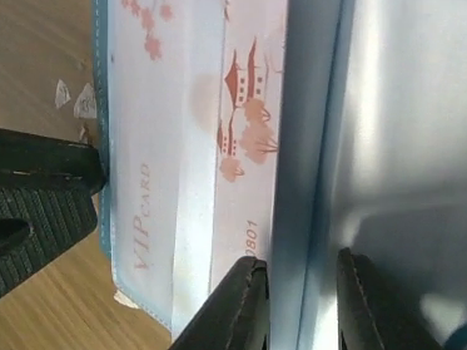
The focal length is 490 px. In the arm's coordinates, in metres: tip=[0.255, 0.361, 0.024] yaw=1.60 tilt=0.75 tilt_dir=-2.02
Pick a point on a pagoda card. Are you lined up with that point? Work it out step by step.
Pagoda card: at (251, 102)
Where the gripper would land, going straight down: (311, 278)
Gap right in the image ≈ -0.008 m
Gap up in the image ≈ 0.036 m
Image right, in the arm's axes = (cos(yaw), sin(yaw)) = (cos(1.60), sin(1.60)) = (-0.029, 1.000)
Image up, in the arm's axes = (-sin(yaw), cos(yaw)) = (-1.000, -0.029)
Move = gap right × image right + gap up × image up = -0.008 × (-0.029, 1.000) + 0.036 × (-1.000, -0.029) = (-0.036, -0.009) m
Target = tip + move = (0.255, 0.361) + (-0.036, -0.009) = (0.219, 0.352) m
Distance to move = √((-0.036)² + (-0.009)²) = 0.037 m
Lined up (within 0.02 m)? 0.037 ≥ 0.02, so no
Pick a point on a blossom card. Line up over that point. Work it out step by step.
Blossom card: at (144, 127)
Where the gripper would land, going straight down: (311, 278)
Gap right in the image ≈ -0.043 m
Gap up in the image ≈ 0.028 m
Image right, in the arm's axes = (cos(yaw), sin(yaw)) = (cos(1.60), sin(1.60)) = (-0.029, 1.000)
Image up, in the arm's axes = (-sin(yaw), cos(yaw)) = (-1.000, -0.029)
Move = gap right × image right + gap up × image up = -0.043 × (-0.029, 1.000) + 0.028 × (-1.000, -0.029) = (-0.027, -0.044) m
Target = tip + move = (0.255, 0.361) + (-0.027, -0.044) = (0.228, 0.317) m
Distance to move = √((-0.027)² + (-0.044)²) = 0.052 m
Lined up to begin with (within 0.02 m)? 0.052 ≥ 0.02, so no
